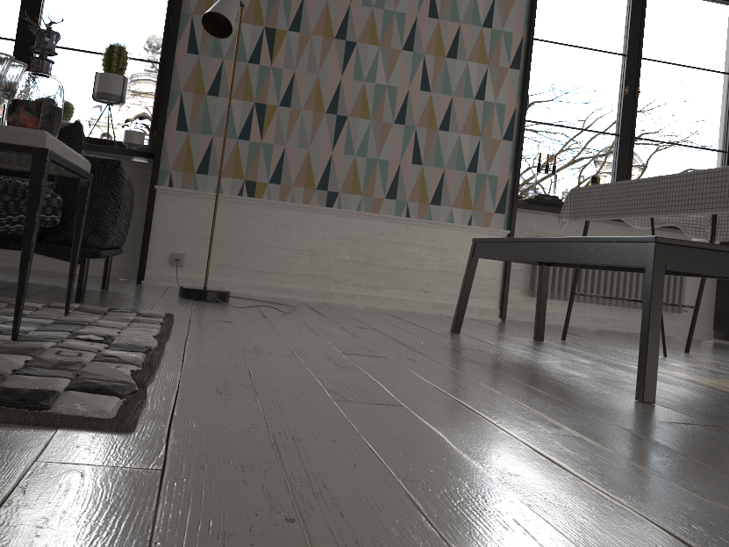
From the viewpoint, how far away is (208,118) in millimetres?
4726

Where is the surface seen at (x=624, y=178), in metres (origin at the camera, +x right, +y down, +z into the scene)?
(1.86, -0.68, 5.53)

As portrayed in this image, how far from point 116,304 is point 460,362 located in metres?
1.47

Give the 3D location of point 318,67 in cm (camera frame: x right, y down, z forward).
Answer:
(-30, -131, 485)

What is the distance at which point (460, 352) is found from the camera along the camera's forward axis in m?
2.89

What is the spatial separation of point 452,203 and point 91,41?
3279cm

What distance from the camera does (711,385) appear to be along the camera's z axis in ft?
9.17

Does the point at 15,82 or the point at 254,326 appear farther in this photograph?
the point at 254,326

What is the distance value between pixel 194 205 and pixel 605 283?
9.55ft

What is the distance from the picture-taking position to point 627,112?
5.52 meters

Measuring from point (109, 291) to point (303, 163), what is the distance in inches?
63.3

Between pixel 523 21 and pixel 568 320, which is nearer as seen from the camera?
pixel 568 320

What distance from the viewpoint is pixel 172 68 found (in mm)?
4649

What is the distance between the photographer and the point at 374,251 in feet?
16.3

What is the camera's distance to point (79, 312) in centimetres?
259

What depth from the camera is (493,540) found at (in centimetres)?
91

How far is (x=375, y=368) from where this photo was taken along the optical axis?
2.20 metres

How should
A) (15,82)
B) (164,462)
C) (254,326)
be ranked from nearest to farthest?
(164,462) → (15,82) → (254,326)

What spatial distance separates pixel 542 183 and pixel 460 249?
34.4m

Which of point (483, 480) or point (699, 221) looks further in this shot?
point (699, 221)

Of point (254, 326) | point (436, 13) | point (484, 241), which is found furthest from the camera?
point (436, 13)

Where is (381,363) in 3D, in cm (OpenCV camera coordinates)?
(5, 26, 233)

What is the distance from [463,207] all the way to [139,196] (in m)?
2.10
